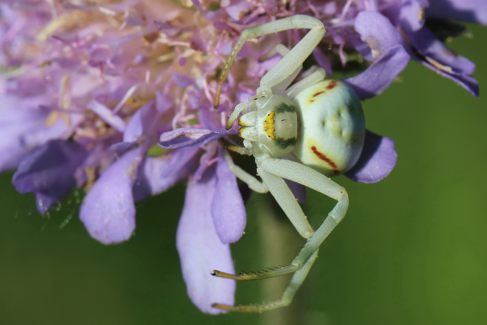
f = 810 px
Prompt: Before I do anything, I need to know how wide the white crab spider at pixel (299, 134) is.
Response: roughly 1 centimetre

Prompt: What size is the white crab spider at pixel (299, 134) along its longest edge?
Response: roughly 2 centimetres

